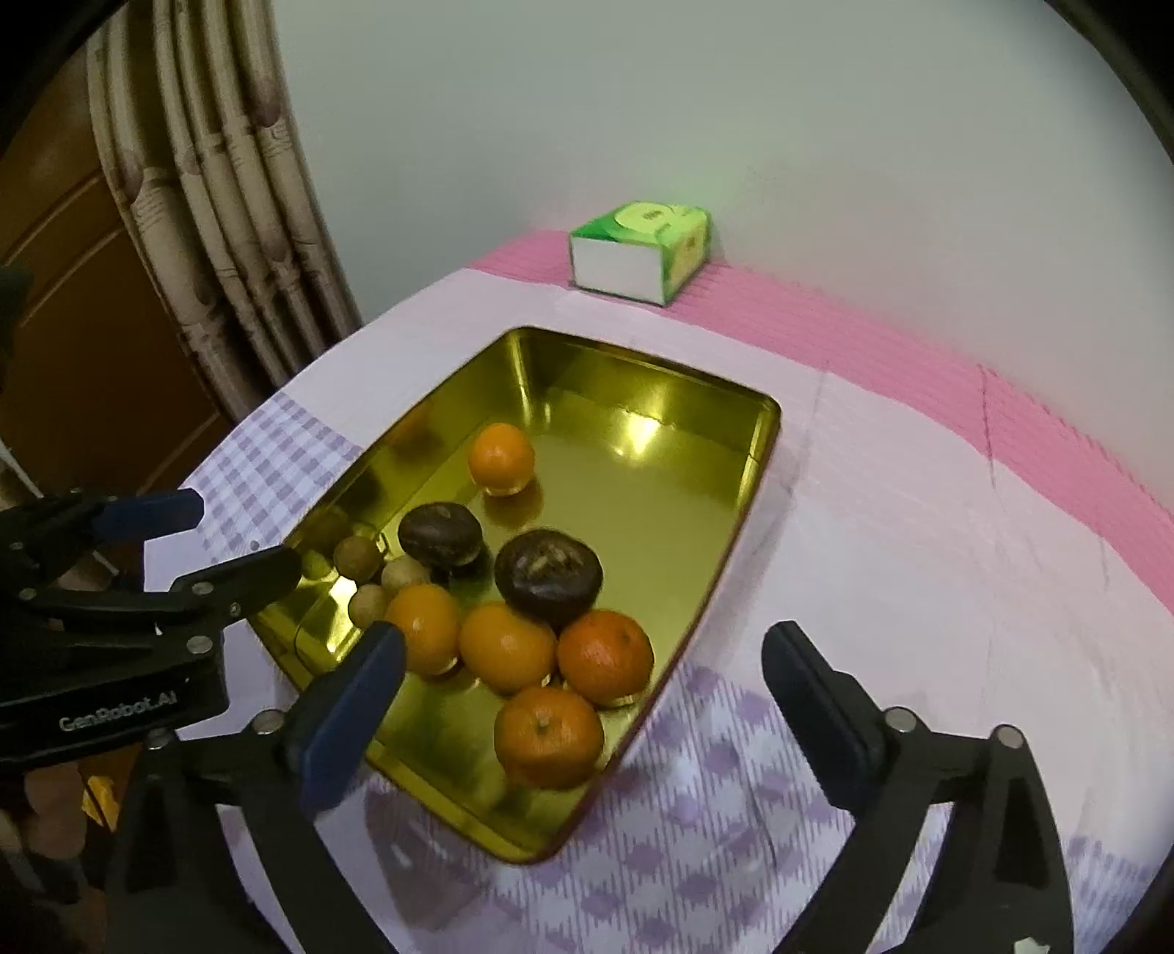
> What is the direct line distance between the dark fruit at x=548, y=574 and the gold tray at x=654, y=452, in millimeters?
about 121 millimeters
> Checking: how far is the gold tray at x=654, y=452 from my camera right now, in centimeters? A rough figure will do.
about 26 centimeters
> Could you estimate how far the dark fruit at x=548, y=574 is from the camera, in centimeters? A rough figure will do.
about 16 centimeters
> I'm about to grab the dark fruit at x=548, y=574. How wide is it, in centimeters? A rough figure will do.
about 4 centimeters
